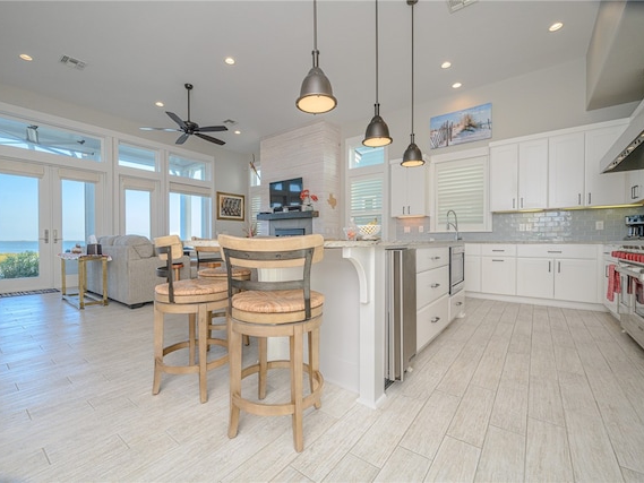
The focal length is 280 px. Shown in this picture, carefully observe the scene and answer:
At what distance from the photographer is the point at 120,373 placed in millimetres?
1839

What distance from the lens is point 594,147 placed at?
373 cm

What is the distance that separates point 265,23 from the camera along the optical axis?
11.1 feet

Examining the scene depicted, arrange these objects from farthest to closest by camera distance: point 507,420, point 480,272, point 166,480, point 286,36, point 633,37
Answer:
point 480,272, point 286,36, point 633,37, point 507,420, point 166,480

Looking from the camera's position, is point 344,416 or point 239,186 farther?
point 239,186

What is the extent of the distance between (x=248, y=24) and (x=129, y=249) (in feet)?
10.4

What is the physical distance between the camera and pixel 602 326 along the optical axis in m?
2.99

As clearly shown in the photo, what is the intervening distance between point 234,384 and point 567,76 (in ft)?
18.6

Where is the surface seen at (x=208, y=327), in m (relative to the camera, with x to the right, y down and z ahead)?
(-0.85, 0.64, 2.08)

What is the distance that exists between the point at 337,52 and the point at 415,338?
3.86 meters

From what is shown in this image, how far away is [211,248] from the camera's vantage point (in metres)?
1.83

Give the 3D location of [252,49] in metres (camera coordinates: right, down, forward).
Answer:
(-0.95, -2.64, 3.84)

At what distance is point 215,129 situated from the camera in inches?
178

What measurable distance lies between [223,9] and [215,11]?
106 mm

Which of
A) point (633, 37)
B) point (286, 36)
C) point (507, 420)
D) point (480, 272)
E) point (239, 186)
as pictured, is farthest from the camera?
point (239, 186)

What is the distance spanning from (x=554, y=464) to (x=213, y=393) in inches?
64.2

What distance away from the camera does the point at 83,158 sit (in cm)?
538

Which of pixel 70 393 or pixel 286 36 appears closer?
pixel 70 393

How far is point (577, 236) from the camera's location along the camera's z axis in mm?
4051

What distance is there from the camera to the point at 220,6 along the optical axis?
3102 mm

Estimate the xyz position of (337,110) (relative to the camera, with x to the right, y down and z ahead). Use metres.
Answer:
(0.30, -2.63, 5.69)

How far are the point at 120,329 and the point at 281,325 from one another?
247cm

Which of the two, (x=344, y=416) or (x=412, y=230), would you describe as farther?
(x=412, y=230)
